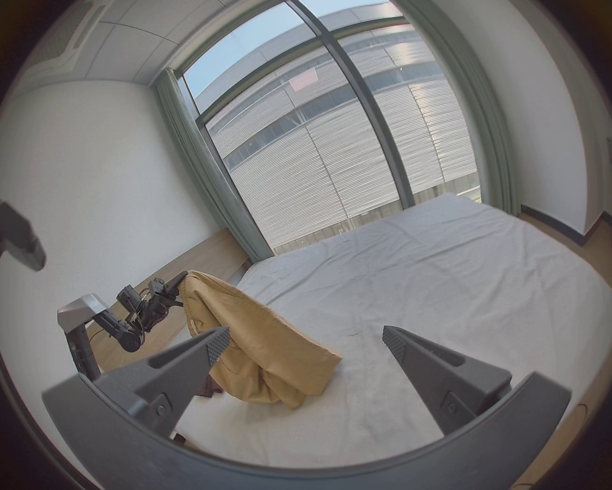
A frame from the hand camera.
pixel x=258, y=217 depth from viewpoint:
162 cm.
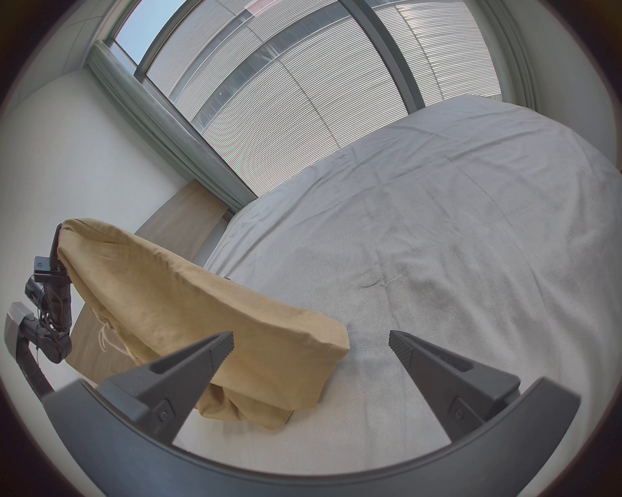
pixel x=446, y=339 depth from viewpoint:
16 cm.
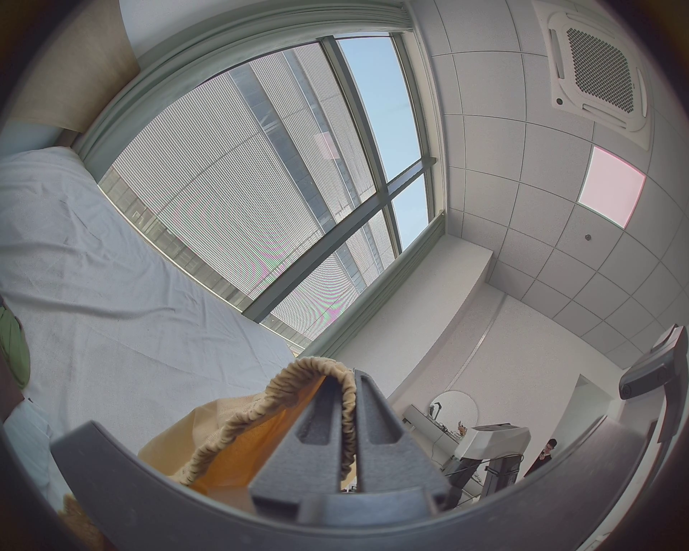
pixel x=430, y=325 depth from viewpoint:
196 cm.
